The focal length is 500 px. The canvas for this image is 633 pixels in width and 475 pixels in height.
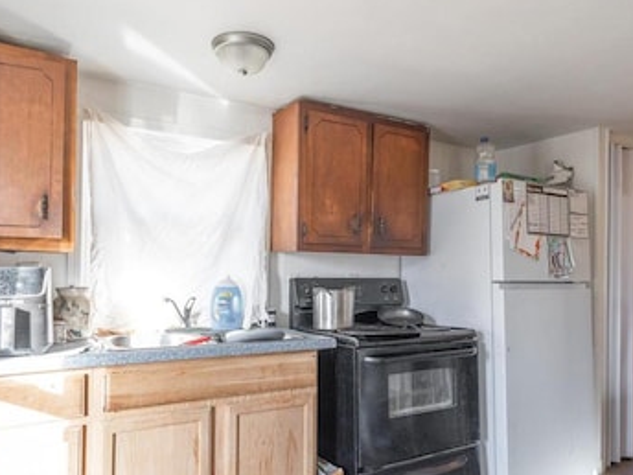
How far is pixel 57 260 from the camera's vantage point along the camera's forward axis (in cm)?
221

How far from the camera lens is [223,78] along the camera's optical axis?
239 cm

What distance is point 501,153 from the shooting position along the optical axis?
148 inches

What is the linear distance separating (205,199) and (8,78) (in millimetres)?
960

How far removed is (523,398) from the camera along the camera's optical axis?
2.61 meters

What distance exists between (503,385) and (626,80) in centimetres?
158

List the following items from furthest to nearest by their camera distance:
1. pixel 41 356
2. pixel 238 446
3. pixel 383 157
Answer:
pixel 383 157 > pixel 238 446 > pixel 41 356

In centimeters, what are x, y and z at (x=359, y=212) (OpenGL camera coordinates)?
(24, 13, -280)

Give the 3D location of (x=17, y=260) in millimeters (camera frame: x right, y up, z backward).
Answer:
(-1307, -105, -2138)

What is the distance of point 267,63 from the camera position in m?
2.24

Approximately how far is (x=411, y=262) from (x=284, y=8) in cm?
185

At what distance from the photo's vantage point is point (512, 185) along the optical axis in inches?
105

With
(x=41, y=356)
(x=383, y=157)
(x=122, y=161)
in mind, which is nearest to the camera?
(x=41, y=356)

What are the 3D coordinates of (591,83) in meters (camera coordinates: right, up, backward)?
(1.31, 0.72, -2.48)

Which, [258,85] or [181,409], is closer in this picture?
[181,409]

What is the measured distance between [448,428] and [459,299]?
73cm

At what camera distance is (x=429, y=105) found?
2792 millimetres

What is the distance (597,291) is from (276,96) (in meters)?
2.26

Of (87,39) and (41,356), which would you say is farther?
(87,39)

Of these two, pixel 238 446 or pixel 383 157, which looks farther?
pixel 383 157

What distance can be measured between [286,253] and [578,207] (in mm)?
1741

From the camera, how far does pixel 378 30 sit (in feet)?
6.41

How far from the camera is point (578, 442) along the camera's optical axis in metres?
2.80
